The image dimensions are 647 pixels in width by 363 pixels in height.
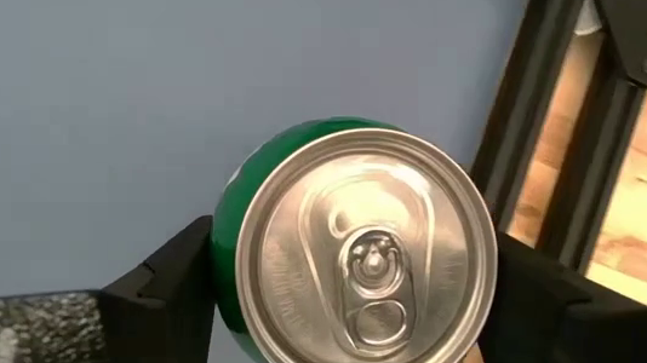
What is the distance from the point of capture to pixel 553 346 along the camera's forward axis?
67 mm

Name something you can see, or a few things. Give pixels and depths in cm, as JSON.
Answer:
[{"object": "green can", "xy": [356, 252], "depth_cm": 7.1}]

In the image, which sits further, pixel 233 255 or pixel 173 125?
pixel 173 125

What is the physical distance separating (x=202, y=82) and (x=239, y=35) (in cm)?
2.2

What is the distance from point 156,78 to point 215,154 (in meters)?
0.034

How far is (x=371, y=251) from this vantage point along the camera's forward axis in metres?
0.071

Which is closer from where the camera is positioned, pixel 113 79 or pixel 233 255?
pixel 233 255

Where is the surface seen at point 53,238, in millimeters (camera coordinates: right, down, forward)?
(-94, 20, 132)

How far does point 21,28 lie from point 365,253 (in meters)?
0.140

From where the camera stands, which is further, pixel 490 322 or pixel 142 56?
pixel 142 56

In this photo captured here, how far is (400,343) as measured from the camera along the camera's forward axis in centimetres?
7.2

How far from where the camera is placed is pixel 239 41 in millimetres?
140

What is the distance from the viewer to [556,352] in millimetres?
67

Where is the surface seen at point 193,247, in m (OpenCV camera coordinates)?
(-0.027, 0.014, 0.081)

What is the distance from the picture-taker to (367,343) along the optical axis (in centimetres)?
7.1

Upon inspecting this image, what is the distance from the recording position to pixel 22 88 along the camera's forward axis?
0.128 meters

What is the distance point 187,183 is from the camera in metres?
0.138
